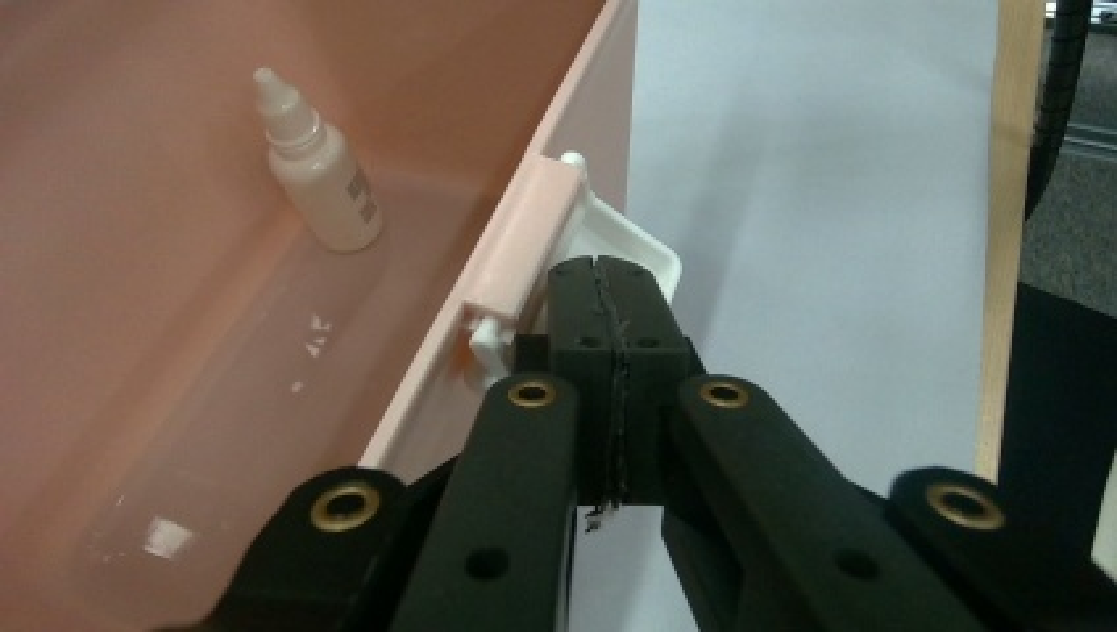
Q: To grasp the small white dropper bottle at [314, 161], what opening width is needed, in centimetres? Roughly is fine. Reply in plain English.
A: Side to side, the width of the small white dropper bottle at [314, 161] is about 3 centimetres.
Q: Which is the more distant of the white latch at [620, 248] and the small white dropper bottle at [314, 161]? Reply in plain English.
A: Between the white latch at [620, 248] and the small white dropper bottle at [314, 161], the object deeper in the scene is the small white dropper bottle.
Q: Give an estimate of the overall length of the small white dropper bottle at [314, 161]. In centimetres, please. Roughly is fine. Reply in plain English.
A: The actual length of the small white dropper bottle at [314, 161] is close to 8 centimetres.
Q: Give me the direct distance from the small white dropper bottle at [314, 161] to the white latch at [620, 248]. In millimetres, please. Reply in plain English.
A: From the small white dropper bottle at [314, 161] to the white latch at [620, 248] it is 144 millimetres.
